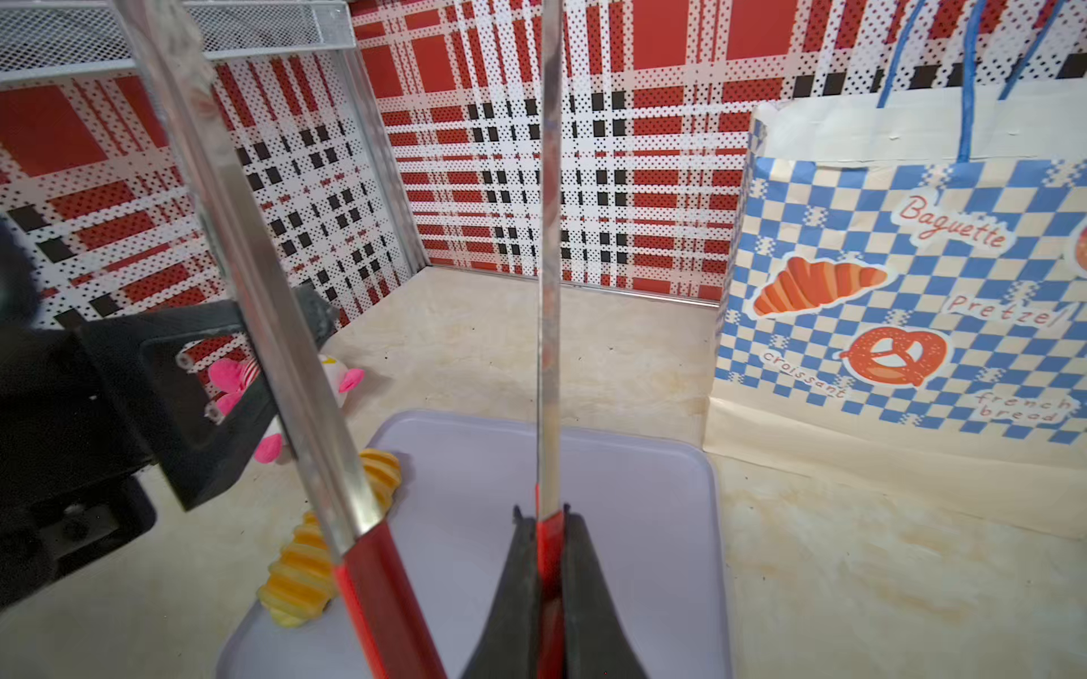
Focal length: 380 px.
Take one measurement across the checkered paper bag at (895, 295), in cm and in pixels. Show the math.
Real span ≈ 30.3 cm
Edge pixels: (895, 107), (895, 490)
Span in the image = 490 - 107 = 383 px
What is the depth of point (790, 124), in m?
0.339
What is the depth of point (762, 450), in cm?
36.1
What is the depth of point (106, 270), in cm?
45.7
